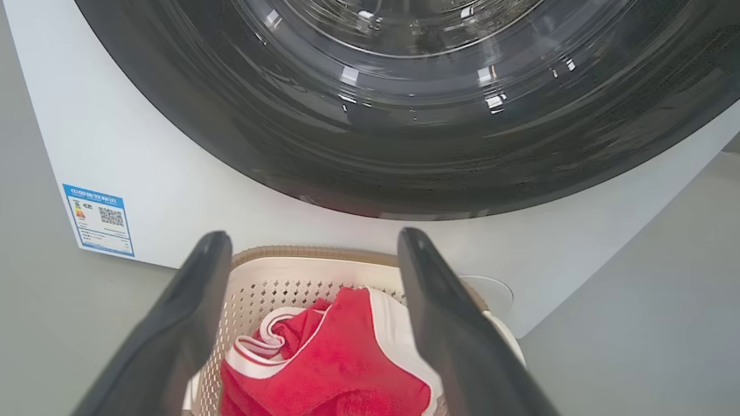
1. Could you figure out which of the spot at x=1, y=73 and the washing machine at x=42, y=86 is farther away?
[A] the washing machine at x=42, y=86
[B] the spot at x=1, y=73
B
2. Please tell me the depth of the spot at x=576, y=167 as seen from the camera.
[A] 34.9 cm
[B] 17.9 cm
A
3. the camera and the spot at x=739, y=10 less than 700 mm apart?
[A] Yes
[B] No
A
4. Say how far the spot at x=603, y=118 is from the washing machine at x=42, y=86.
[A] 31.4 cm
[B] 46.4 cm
B
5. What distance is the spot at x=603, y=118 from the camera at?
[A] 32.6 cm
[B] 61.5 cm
A
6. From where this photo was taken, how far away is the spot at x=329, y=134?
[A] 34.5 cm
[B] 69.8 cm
A
